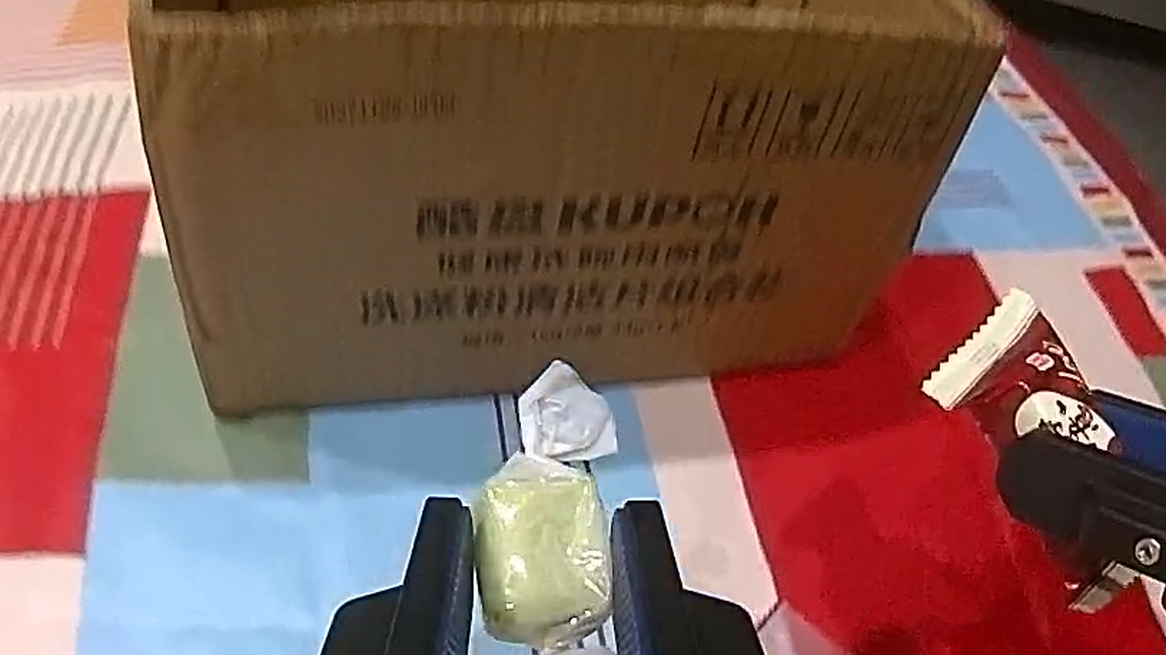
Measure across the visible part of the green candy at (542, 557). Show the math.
Real size: about 2.6 cm
Edge pixels: (537, 458), (548, 645)
Apparent size = sqrt((548 - 537)^2 + (645 - 458)^2) = 187 px
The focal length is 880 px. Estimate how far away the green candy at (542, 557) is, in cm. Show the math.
Distance = focal length * real size / apparent size = 880 * 2.6 / 187 = 12.2 cm
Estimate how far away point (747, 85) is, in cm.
21.1
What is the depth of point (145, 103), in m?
0.184
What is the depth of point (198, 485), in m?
0.265
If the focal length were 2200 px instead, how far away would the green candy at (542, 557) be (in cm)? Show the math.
Distance = focal length * real size / apparent size = 2200 * 2.6 / 187 = 30.6 cm
